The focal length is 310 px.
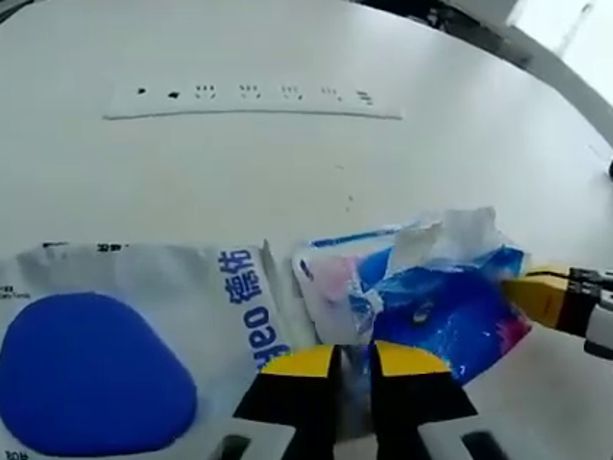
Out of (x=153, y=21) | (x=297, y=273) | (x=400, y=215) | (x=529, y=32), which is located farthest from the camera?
(x=529, y=32)

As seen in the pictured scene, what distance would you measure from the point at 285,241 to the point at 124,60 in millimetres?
280

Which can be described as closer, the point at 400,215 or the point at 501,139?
the point at 400,215

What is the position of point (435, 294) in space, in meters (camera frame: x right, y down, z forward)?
(0.058, 0.030, 0.131)

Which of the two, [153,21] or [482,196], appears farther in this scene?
[153,21]

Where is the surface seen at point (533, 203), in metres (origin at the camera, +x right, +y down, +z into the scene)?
(0.261, -0.028, 0.288)

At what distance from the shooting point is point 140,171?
18.4 cm

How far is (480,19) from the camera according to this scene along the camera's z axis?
1.93m

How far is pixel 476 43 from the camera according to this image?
177.9cm

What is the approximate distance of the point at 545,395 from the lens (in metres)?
0.15

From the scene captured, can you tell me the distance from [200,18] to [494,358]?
52.7 centimetres

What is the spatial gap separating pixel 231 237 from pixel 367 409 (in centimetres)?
11.8

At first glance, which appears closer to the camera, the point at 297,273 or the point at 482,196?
the point at 297,273

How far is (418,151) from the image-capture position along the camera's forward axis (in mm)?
277

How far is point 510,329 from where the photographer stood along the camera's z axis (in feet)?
0.52

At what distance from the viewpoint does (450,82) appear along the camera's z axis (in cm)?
44.5

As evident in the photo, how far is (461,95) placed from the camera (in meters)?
0.42

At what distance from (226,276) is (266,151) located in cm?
11.4

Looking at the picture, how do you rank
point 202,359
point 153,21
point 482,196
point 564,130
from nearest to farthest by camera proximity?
point 202,359
point 482,196
point 153,21
point 564,130

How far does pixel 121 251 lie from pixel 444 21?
9.396 feet

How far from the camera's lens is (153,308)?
0.414 ft

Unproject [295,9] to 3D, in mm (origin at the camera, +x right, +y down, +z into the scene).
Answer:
(-34, -420, 486)

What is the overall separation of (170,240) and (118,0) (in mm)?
563
